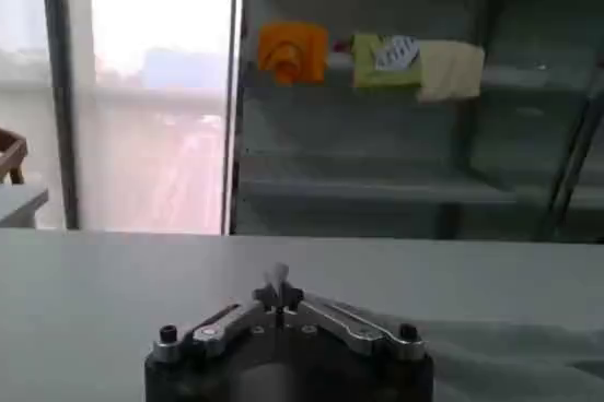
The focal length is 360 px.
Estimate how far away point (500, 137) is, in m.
1.362
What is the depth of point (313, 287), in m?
0.407
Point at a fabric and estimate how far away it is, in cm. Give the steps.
Location: (293, 42)
Endpoints: (258, 53), (326, 53)
Span in the image = 326 - 258 = 68 px
Physical span ≈ 18.1 cm
Depth = focal length * physical span / span in the image = 360 * 18.1 / 68 = 95.8 cm
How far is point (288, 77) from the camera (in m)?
0.965
